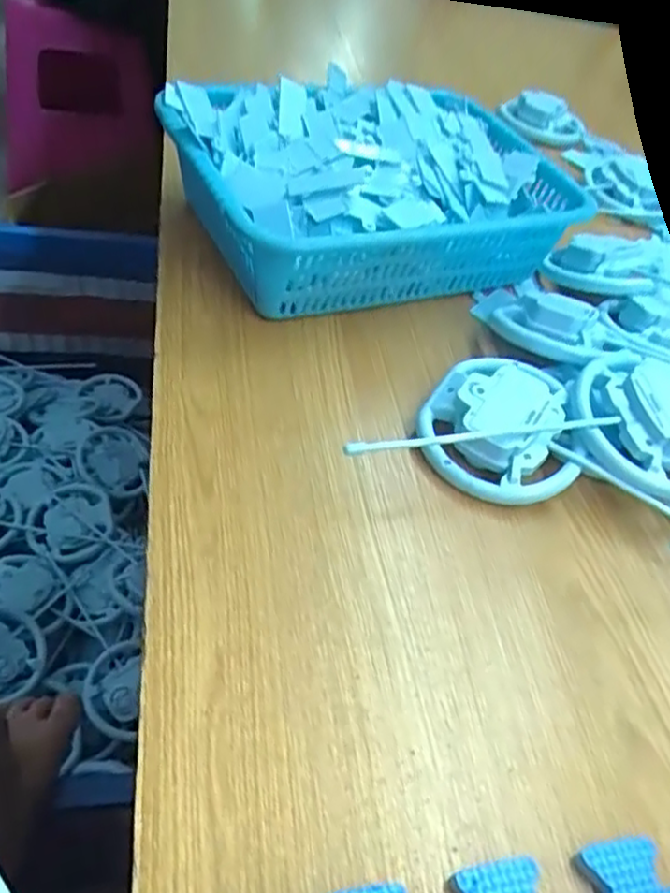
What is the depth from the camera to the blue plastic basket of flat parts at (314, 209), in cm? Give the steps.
Edge pixels: (200, 220), (570, 176)
Actual span across the view ≈ 30.1 cm
Span in pixels = sqrt((570 - 200)^2 + (220 - 176)^2) = 373 px
Focal length ≈ 700 px
Distance from the camera = focal length * actual span / span in pixels = 700 * 30.1 / 373 = 56.5 cm
